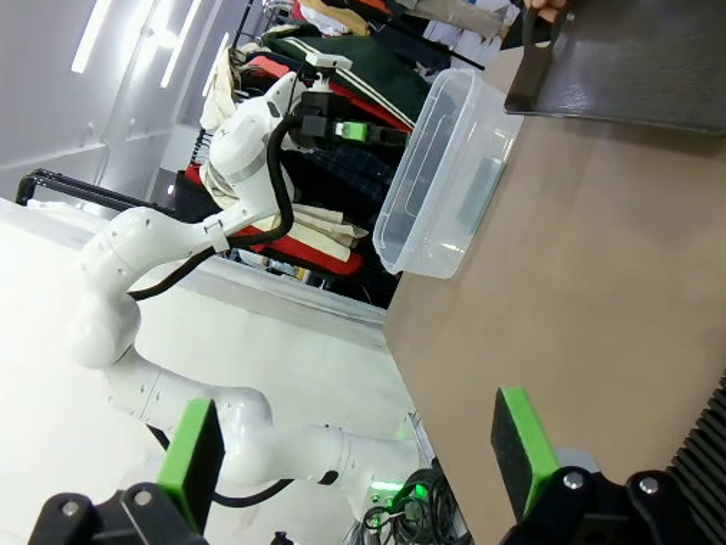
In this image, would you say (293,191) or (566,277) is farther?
(293,191)

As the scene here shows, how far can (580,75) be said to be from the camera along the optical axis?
55.3 cm

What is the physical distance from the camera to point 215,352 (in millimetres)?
2004

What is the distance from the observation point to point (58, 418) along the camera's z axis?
2002 millimetres

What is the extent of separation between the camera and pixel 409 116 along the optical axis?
180.7 centimetres

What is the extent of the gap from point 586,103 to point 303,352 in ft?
5.523

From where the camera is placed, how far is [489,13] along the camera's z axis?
3.046 metres

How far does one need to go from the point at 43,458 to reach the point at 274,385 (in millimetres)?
1257

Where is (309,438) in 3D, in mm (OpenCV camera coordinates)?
(-100, 314, 947)

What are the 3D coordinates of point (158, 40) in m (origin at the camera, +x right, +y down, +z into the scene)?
(-1.885, -2.138, 4.210)

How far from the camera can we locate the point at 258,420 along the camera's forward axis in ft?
3.052

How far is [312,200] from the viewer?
2.033 m

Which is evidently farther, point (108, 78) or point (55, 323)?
point (108, 78)

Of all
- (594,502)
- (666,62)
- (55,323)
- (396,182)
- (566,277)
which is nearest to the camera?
(594,502)

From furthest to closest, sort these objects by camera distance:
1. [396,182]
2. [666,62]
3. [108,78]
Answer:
1. [108,78]
2. [396,182]
3. [666,62]

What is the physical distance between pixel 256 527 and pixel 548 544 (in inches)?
91.55

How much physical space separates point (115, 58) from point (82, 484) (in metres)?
3.046

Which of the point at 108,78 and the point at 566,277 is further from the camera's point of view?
the point at 108,78

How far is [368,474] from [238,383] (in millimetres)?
1231

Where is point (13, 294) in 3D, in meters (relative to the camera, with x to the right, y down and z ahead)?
(-1.447, 0.103, 1.813)

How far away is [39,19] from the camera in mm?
2054

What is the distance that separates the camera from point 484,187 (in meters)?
0.737

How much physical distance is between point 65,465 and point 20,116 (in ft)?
6.097
